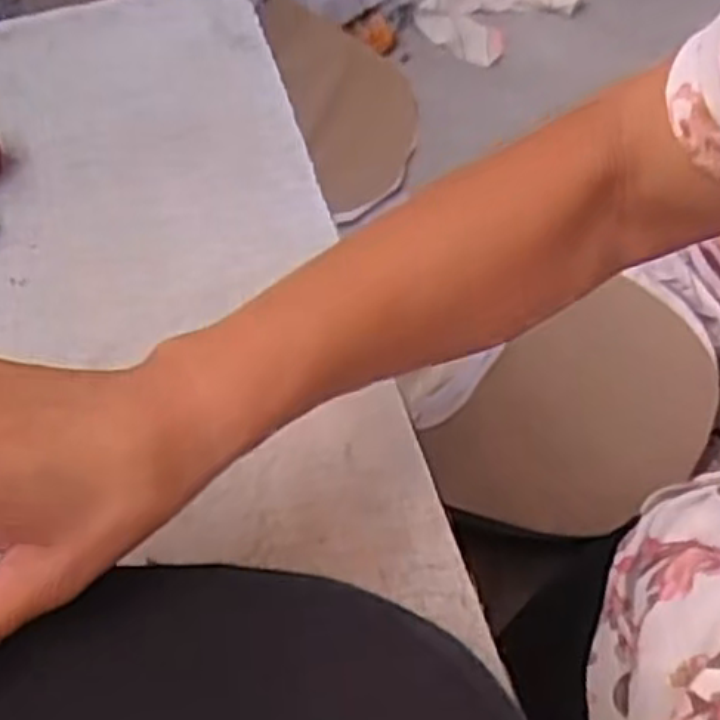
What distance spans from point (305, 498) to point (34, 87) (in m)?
0.295

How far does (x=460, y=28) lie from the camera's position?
3.979 feet

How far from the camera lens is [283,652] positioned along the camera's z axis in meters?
0.307

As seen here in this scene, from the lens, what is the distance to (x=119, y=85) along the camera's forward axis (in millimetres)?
556

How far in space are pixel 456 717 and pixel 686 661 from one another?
0.167 metres

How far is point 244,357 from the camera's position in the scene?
0.321 metres

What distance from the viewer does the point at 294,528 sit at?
0.408 metres

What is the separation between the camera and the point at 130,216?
501mm

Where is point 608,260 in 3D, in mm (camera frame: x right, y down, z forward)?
(97, -39, 397)

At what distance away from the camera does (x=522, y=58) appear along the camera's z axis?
1.186 m

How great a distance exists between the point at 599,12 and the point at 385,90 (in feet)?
0.920

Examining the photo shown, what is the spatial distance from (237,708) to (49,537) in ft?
0.250

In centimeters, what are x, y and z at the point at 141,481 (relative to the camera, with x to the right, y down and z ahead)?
(-6.7, 3.7, 30.6)

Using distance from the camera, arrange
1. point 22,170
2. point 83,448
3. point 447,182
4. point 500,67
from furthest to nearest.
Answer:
point 500,67, point 22,170, point 447,182, point 83,448

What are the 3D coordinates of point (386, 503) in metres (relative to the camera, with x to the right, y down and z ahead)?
(0.011, 0.059, 0.412)

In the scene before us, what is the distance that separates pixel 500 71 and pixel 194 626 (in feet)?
3.240

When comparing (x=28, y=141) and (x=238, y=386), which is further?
(x=28, y=141)

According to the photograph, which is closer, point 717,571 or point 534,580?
point 717,571

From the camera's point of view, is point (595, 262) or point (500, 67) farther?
point (500, 67)

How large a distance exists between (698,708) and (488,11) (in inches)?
38.77

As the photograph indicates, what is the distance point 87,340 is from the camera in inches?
18.39

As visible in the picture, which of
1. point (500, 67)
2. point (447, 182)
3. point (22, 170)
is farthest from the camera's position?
point (500, 67)

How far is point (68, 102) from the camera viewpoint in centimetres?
54.9
